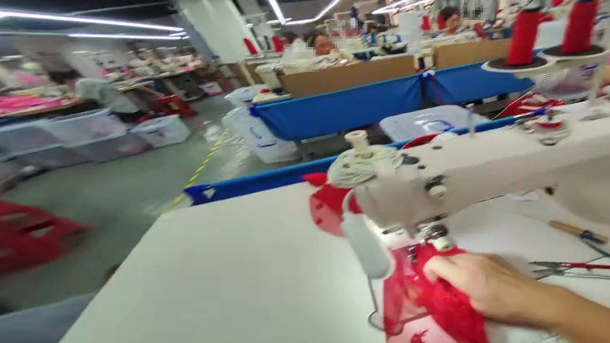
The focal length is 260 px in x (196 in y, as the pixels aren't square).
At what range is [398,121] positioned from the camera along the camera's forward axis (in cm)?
115.8

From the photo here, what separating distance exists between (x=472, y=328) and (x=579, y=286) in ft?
0.48

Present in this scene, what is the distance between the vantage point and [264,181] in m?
0.76

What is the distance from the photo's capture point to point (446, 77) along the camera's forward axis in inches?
61.86

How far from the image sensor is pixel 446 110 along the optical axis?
117.5cm

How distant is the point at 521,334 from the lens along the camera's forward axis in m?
0.20

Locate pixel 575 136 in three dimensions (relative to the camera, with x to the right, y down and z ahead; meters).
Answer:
(0.243, -0.045, 0.174)

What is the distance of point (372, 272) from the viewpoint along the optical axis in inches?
8.00

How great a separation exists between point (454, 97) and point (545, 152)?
1840 millimetres

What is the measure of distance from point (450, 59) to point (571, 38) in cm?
136.3

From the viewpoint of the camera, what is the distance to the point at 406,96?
1.59 m

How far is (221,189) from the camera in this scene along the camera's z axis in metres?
0.81

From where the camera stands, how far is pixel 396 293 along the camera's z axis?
12.21 inches

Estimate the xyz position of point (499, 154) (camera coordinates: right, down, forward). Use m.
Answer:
(0.162, -0.021, 0.185)

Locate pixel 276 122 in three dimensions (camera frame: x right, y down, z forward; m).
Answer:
(-0.141, -0.379, 1.680)
